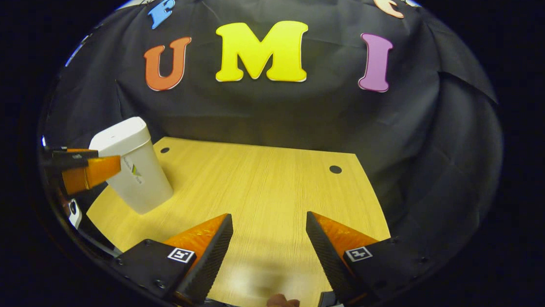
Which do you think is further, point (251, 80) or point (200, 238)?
point (251, 80)

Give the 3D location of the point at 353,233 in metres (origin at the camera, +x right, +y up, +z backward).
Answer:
(0.067, -0.075, -0.100)

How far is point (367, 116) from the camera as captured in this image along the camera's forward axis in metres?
0.560

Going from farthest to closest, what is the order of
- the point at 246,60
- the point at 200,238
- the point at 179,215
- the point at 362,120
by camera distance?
the point at 362,120, the point at 246,60, the point at 179,215, the point at 200,238

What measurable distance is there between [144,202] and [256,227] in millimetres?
374

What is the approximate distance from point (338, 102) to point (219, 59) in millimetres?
524

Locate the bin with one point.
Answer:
(133, 165)

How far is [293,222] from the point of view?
0.413 meters

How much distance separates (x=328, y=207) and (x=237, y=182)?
0.328 meters

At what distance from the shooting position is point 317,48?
431mm

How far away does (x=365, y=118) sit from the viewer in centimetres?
57.0

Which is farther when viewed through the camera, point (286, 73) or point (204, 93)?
point (204, 93)

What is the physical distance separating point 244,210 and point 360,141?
1.967ft

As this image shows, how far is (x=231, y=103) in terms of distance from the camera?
0.614 metres

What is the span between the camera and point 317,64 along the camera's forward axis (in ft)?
1.537

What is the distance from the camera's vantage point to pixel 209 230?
11.1 centimetres

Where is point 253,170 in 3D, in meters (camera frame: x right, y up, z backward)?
(-0.074, -0.077, -0.603)

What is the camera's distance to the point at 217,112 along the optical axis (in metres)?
0.650

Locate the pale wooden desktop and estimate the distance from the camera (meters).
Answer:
(260, 180), 0.563 meters
